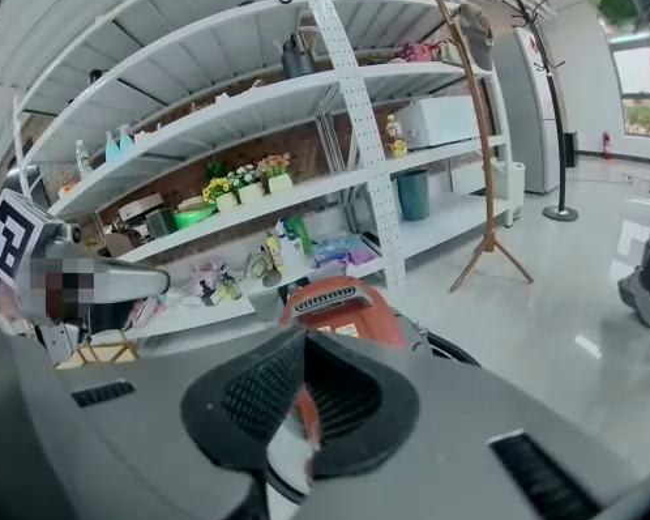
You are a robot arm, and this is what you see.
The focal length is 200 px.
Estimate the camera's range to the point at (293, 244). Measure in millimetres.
It's about 1028 millimetres away.
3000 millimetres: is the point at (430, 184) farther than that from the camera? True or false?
False
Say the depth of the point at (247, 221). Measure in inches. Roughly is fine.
It's roughly 54 inches from the lens.
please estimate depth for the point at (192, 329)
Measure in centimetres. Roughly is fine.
Approximately 110 centimetres.
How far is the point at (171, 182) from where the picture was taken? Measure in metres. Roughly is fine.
About 1.13 metres from the camera.
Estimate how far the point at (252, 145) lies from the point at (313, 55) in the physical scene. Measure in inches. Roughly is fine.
Approximately 30 inches.
